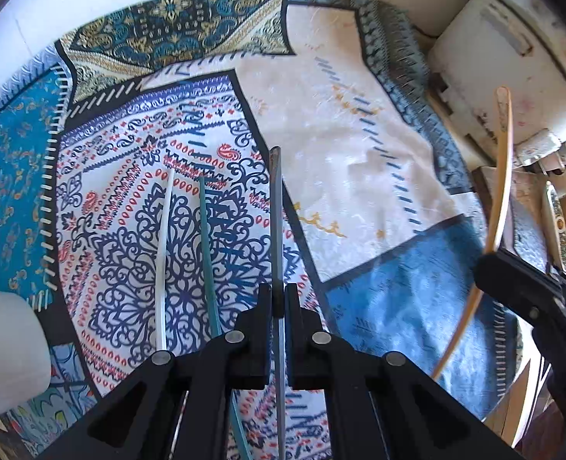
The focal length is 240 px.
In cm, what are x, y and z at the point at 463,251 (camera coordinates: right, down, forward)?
(17.1, 2.0, 17.8)

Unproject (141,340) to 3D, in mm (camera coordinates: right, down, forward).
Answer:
(-85, 66, 113)

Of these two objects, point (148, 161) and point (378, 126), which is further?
point (378, 126)

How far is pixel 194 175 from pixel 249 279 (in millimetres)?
76

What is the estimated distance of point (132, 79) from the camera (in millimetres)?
156

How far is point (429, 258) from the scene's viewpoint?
0.172m

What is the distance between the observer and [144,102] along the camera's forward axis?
14.9cm

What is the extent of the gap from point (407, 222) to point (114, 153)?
0.771 feet

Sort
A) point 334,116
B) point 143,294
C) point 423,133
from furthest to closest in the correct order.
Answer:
1. point 423,133
2. point 334,116
3. point 143,294

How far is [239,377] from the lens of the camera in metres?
0.066

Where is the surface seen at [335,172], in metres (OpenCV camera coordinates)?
(0.038, -0.042, 0.168)

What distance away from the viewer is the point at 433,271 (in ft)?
0.559

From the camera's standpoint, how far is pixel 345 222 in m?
0.160

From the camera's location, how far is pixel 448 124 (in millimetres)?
238

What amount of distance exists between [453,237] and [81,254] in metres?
0.299

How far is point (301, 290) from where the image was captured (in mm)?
142

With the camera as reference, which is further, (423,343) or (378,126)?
(378,126)

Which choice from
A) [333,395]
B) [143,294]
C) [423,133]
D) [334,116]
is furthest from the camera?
[423,133]

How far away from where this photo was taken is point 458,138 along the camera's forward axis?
0.774 ft

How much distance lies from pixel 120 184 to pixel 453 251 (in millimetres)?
278

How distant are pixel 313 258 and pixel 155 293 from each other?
10.0 cm

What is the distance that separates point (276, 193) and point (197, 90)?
5.24 inches

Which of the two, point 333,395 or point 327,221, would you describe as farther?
point 327,221
